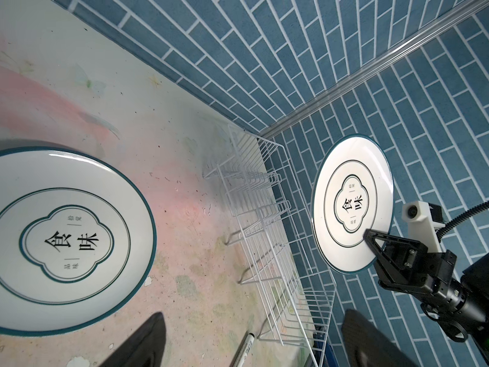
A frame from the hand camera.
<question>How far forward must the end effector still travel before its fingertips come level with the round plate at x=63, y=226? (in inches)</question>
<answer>5.1</answer>
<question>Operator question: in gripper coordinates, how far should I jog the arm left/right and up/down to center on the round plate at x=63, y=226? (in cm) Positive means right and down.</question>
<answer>(-20.6, 3.6)</answer>
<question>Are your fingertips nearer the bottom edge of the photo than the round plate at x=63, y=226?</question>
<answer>yes</answer>
